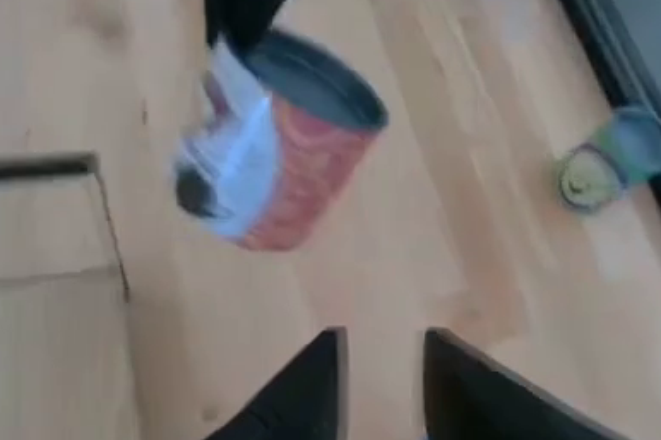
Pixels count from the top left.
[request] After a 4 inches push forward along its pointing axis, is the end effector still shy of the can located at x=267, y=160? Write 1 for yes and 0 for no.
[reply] 0
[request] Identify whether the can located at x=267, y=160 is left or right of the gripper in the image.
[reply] left
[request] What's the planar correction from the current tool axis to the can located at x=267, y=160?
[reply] left 1.2 inches, up 1.0 inches
